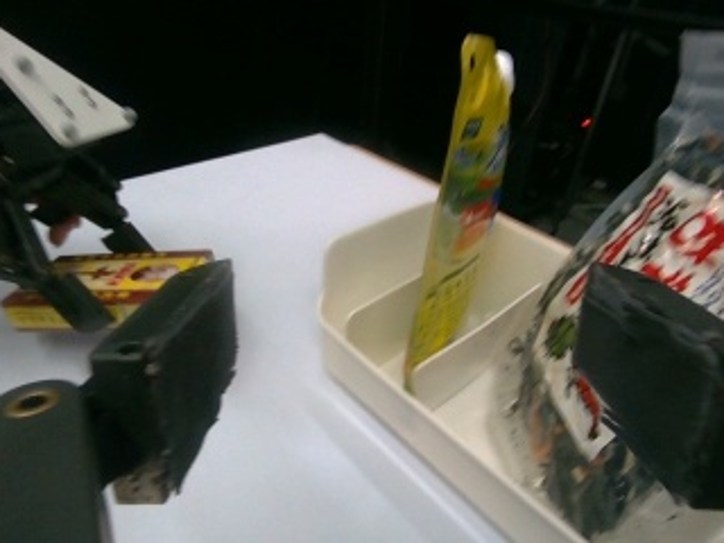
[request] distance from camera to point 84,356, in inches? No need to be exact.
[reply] 13 inches
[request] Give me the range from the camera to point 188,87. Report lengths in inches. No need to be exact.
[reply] 48 inches
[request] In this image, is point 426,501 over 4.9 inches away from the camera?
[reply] yes
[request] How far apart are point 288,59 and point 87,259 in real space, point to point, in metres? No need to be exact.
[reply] 1.23 metres
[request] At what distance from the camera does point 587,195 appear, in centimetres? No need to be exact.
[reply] 209 centimetres
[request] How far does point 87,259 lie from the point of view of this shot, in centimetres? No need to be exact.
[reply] 33 centimetres
